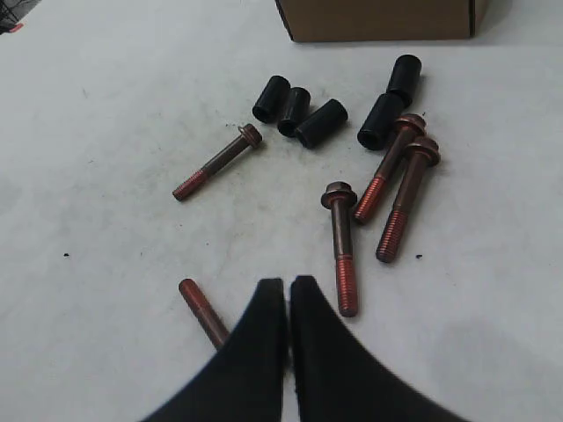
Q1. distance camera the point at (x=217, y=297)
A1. Maybe 0.242 m.

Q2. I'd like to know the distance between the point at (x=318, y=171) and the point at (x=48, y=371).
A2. They're about 0.196 m apart.

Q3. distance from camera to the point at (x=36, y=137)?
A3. Looks like 0.420 m.

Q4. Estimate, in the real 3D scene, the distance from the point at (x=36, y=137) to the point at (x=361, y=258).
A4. Best guess: 0.351 m.

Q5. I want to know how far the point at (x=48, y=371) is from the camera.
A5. It's 0.250 m away.

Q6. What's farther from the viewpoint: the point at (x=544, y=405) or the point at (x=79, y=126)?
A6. It's the point at (x=79, y=126).

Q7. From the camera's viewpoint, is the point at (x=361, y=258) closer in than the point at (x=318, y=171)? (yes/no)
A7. Yes

